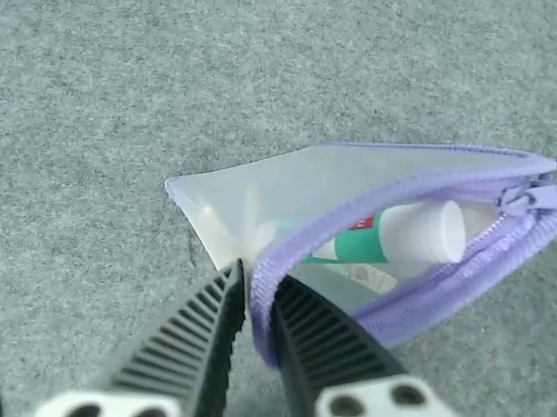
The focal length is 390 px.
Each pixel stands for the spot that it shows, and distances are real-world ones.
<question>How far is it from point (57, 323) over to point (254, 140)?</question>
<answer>19.3 cm</answer>
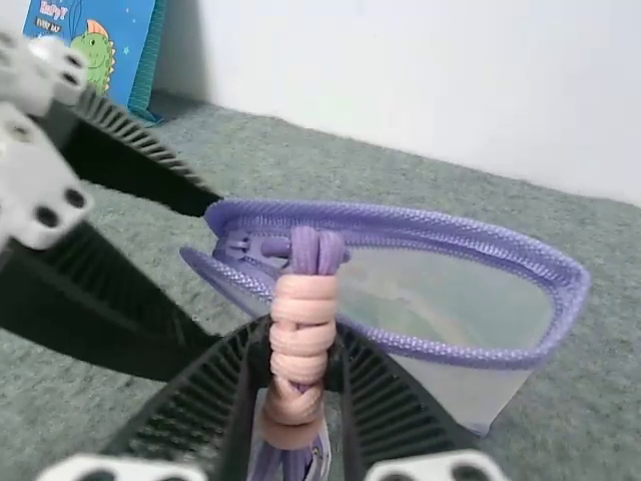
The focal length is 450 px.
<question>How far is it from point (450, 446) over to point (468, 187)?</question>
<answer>43.9 cm</answer>
